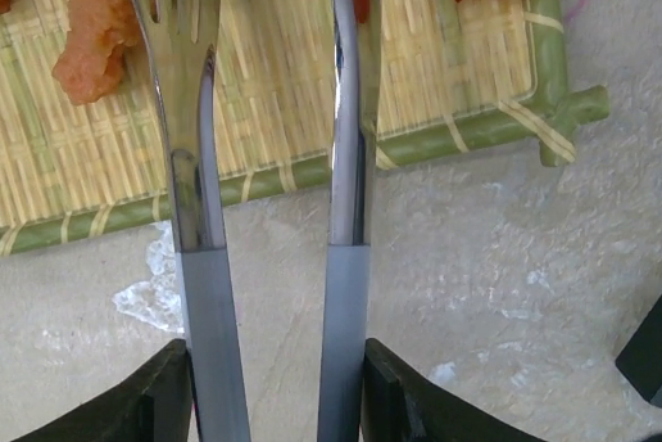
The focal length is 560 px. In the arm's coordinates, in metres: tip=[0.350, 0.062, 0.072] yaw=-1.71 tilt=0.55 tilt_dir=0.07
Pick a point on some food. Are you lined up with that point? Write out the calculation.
Food: pixel (94, 48)
Going straight down, the gripper lands at: (297, 293)
Gap right in the image ≈ -0.056 m
Gap up in the image ≈ 0.082 m
Image right, in the arm's axes = (cos(yaw), sin(yaw)) = (cos(-1.71), sin(-1.71)) = (-0.139, -0.990)
Image up, in the arm's axes = (-sin(yaw), cos(yaw)) = (0.990, -0.139)
Move = gap right × image right + gap up × image up = -0.056 × (-0.139, -0.990) + 0.082 × (0.990, -0.139) = (0.089, 0.044) m
New position = tip + move = (0.350, 0.062) + (0.089, 0.044) = (0.439, 0.106) m
Distance to move = √(0.089² + 0.044²) = 0.099 m
Lined up (within 0.02 m)? 0.099 ≥ 0.02, so no
